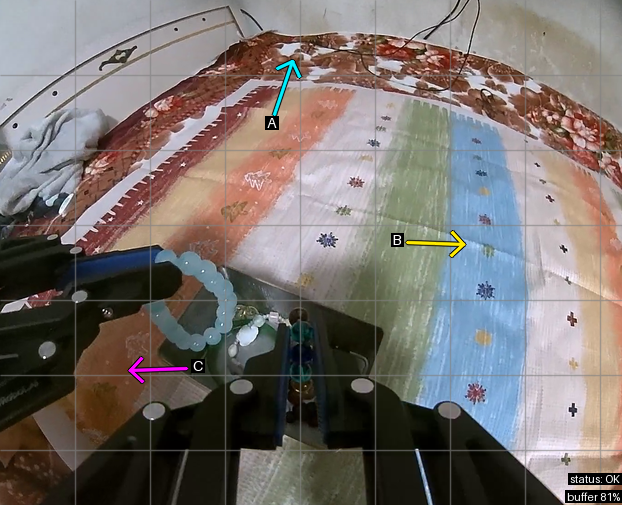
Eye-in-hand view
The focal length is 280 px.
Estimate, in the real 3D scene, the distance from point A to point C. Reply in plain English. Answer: Point A and point C are 0.894 m apart.
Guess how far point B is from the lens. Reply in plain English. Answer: The distance between the lens and point B is 0.308 m.
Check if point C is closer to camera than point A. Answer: Yes
